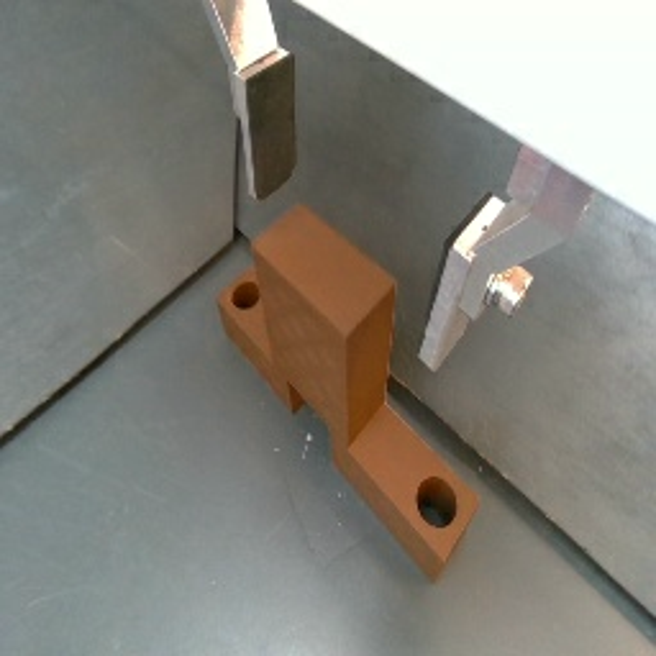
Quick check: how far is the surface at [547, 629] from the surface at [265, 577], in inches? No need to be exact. The distance is about 5 inches.
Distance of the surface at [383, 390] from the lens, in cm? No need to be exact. Estimated at 21 centimetres.
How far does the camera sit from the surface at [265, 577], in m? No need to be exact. Close to 0.21 metres.
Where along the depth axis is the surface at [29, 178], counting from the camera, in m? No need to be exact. Maybe 0.26 metres.
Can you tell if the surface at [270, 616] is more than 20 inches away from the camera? no
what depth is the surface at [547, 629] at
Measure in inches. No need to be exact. Around 8 inches.
